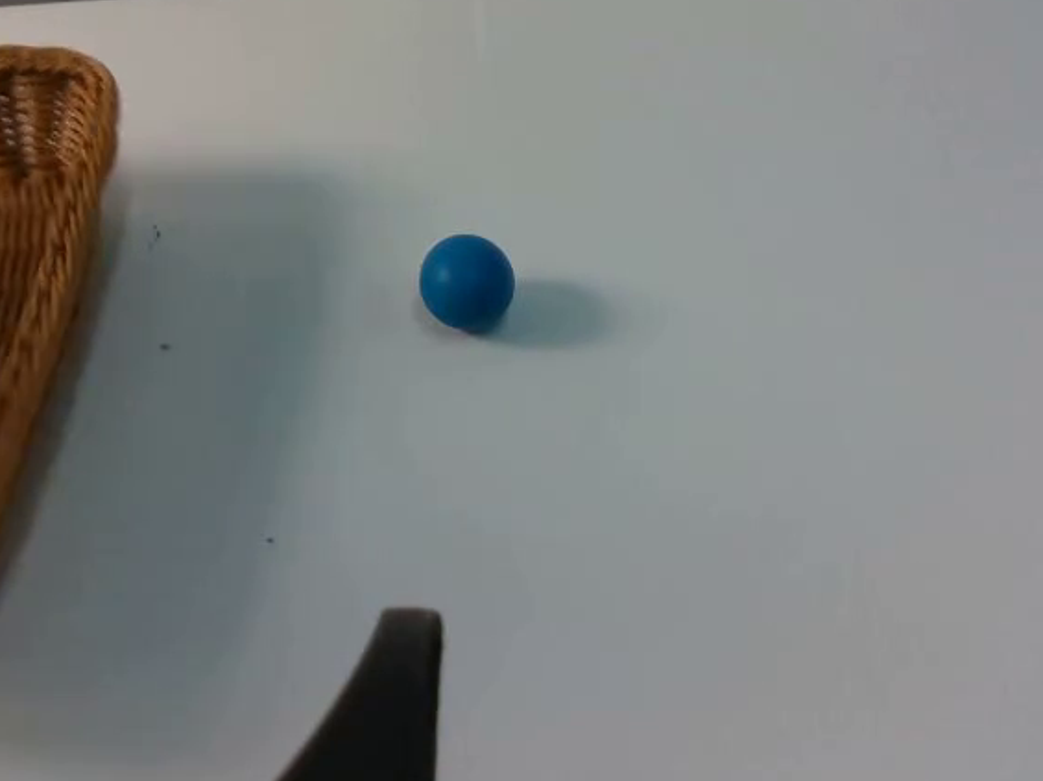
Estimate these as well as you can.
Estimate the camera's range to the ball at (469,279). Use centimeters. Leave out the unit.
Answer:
49.6
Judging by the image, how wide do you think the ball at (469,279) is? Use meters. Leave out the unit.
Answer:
0.043
